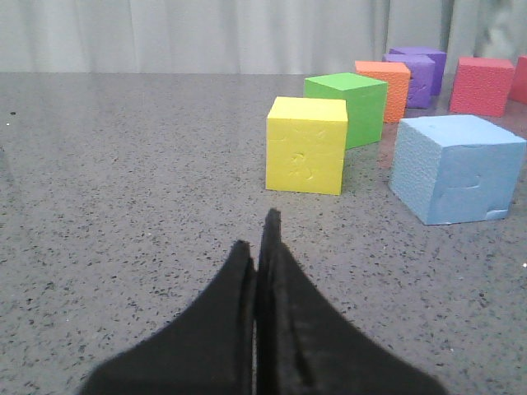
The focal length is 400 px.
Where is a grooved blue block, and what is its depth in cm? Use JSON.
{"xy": [456, 166], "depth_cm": 26.5}
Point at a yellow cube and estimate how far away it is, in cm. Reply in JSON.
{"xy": [306, 127], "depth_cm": 30.1}
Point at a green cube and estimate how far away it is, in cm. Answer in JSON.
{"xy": [363, 92], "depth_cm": 39.1}
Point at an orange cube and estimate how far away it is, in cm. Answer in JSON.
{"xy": [394, 73], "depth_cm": 45.9}
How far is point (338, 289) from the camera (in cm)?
22.4
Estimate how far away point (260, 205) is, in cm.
30.6
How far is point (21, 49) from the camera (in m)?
0.72
